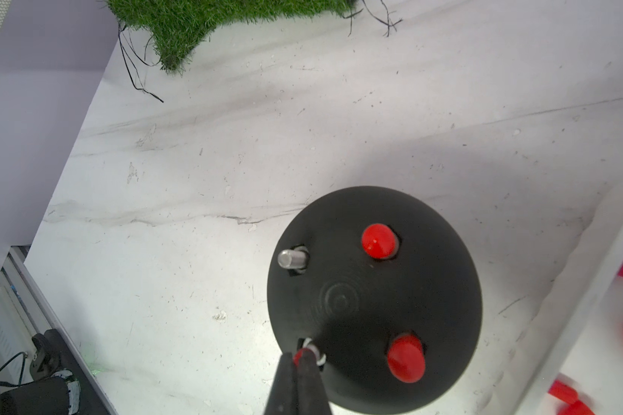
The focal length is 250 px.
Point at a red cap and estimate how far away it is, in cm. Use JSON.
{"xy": [406, 358], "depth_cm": 8.7}
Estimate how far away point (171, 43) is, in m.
0.348
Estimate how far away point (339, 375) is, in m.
0.108
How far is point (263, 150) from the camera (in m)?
0.276
